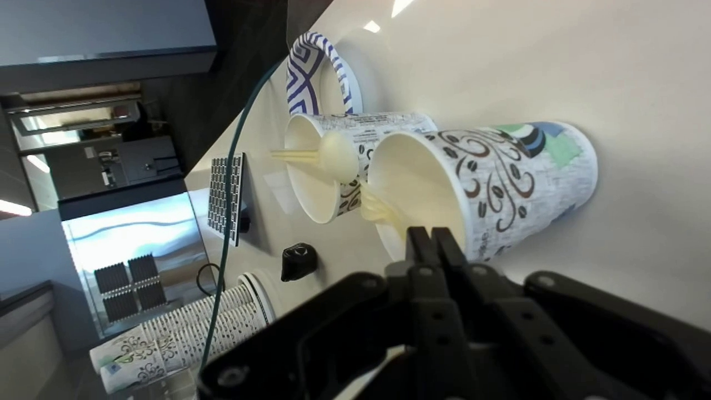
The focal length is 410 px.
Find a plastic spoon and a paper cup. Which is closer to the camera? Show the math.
Plastic spoon: at (334, 157), depth ≈ 27.3 cm
Paper cup: at (487, 182), depth ≈ 17.9 cm
Comparison: 17.9 < 27.3
Closer: paper cup
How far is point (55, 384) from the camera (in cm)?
163.4
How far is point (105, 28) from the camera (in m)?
3.271
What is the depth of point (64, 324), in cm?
182.6
